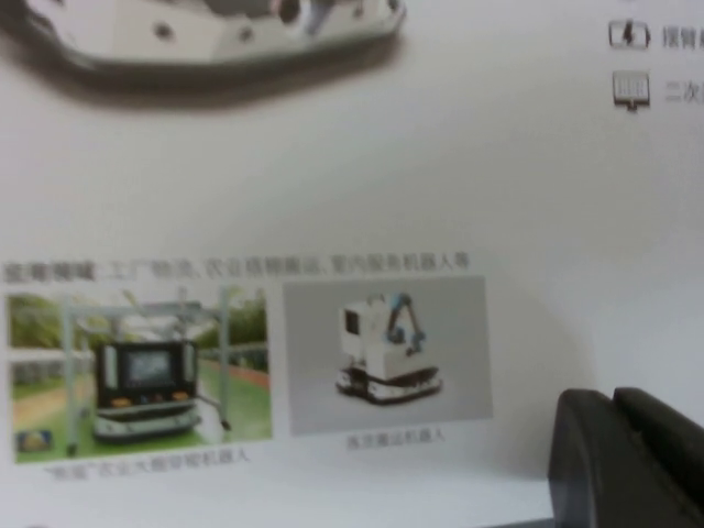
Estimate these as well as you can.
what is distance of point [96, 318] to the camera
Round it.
10 cm
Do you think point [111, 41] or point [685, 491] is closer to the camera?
point [685, 491]
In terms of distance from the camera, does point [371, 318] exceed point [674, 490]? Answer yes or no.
yes
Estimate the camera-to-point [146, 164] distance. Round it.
11 cm
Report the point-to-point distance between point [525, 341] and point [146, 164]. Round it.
7 cm
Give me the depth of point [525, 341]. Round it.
12 cm
